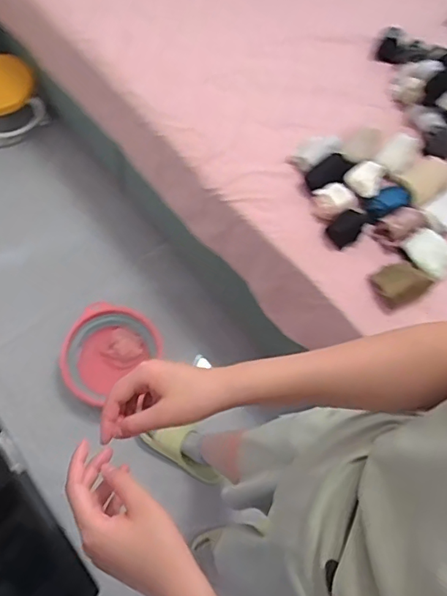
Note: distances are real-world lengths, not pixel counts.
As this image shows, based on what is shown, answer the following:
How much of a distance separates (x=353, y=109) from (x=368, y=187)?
0.873ft

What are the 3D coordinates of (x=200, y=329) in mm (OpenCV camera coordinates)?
(-82, 100, 1608)

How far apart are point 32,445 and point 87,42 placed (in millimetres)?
1090

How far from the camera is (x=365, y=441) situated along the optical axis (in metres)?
0.478

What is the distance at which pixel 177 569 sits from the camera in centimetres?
36.3

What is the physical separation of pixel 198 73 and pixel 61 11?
1.381ft

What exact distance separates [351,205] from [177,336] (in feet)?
2.962

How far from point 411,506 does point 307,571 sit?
0.126m

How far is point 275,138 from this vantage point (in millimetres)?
1060

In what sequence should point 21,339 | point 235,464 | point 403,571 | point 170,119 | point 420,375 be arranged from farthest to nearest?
point 21,339 → point 170,119 → point 235,464 → point 420,375 → point 403,571

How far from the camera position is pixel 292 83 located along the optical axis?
1.109 metres

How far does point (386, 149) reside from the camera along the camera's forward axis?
1.042 metres

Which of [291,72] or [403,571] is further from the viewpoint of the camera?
[291,72]

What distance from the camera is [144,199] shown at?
1427 millimetres

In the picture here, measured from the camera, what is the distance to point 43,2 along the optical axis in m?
1.167

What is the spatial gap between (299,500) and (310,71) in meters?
0.978

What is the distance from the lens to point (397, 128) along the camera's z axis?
110.1cm

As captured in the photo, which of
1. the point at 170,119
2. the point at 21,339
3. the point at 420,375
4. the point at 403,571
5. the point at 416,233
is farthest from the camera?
the point at 21,339

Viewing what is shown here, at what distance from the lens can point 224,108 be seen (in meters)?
1.077

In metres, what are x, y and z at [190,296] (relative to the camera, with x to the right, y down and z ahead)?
(-0.110, -0.010, 1.535)

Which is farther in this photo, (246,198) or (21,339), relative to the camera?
(21,339)

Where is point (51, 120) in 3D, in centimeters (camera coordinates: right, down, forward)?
(-63.3, -65.3, 164.1)
